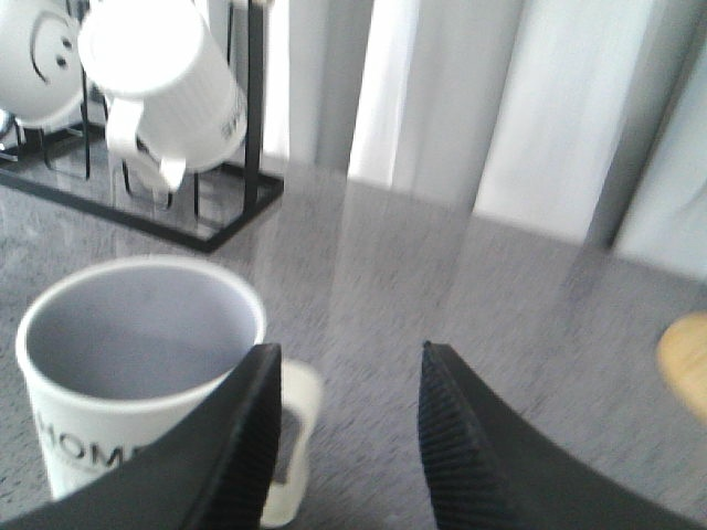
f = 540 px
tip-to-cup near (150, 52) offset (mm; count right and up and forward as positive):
-123, +68, +248
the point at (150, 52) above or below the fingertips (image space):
above
